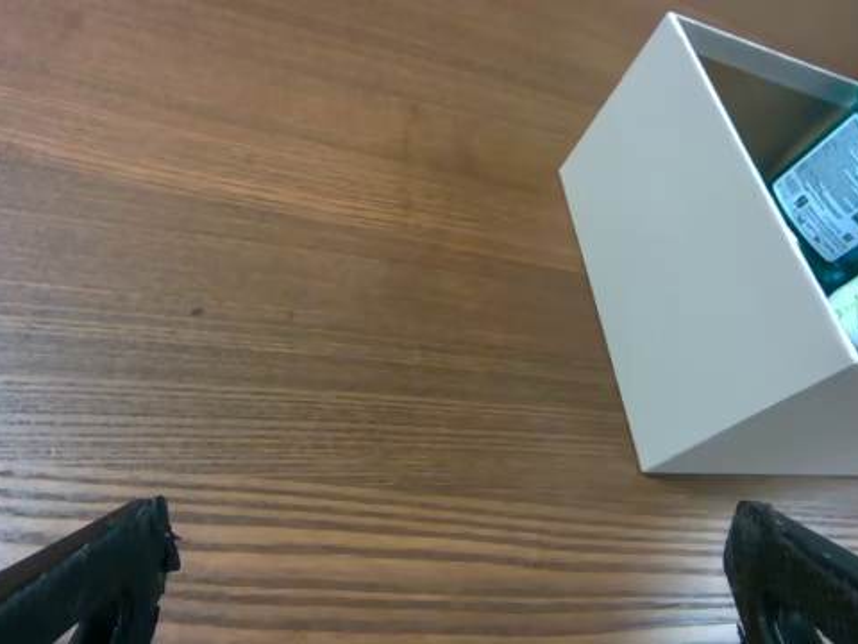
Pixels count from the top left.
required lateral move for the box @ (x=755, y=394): right
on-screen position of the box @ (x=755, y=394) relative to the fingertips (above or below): above
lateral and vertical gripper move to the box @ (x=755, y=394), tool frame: right: 103 mm, down: 36 mm
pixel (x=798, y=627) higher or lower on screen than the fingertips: lower
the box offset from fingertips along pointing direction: 95 mm
